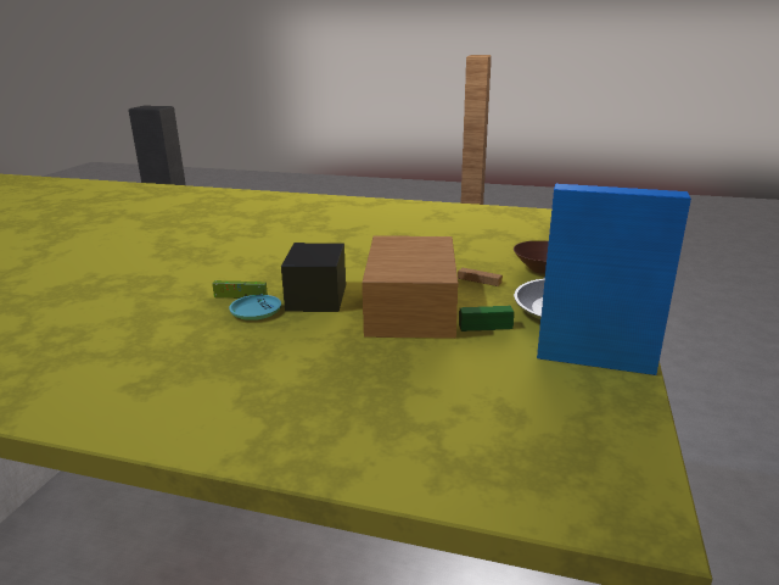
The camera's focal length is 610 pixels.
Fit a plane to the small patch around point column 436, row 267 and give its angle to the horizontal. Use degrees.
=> 0
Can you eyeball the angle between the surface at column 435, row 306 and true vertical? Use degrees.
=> 0
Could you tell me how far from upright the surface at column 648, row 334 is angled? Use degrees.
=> 0
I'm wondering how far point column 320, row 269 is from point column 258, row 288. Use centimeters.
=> 10.7
